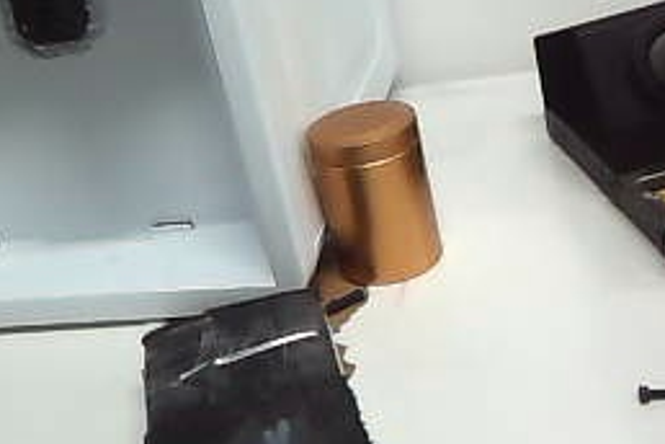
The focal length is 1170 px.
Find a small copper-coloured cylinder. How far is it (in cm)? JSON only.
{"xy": [369, 169], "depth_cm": 45.8}
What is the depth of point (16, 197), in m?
0.542
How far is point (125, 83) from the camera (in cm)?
49.3
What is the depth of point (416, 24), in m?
0.664
